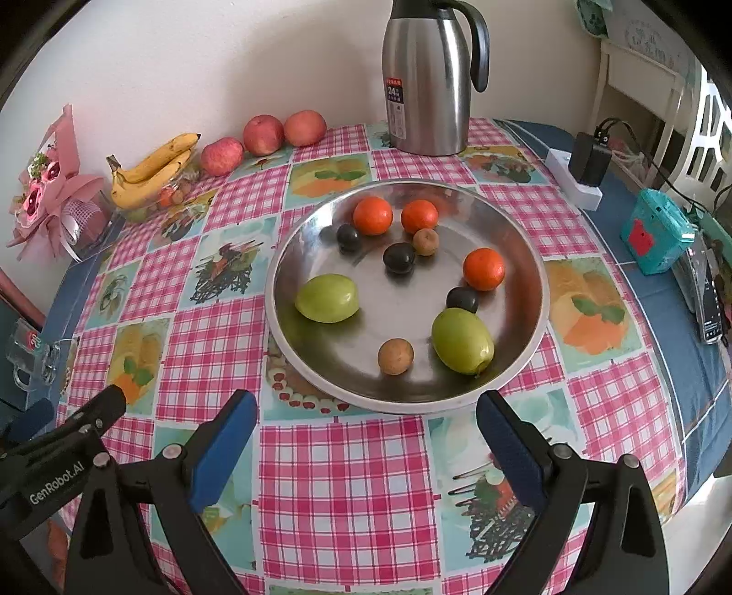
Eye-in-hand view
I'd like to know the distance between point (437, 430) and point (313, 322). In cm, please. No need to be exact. About 13 cm.
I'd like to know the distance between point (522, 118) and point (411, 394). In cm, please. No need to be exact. About 61 cm.
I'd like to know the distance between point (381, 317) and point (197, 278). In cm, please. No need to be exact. About 22 cm.
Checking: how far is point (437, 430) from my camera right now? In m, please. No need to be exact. About 0.18 m.
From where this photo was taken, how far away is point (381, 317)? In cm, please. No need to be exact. About 23 cm.
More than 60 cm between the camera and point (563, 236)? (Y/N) N.
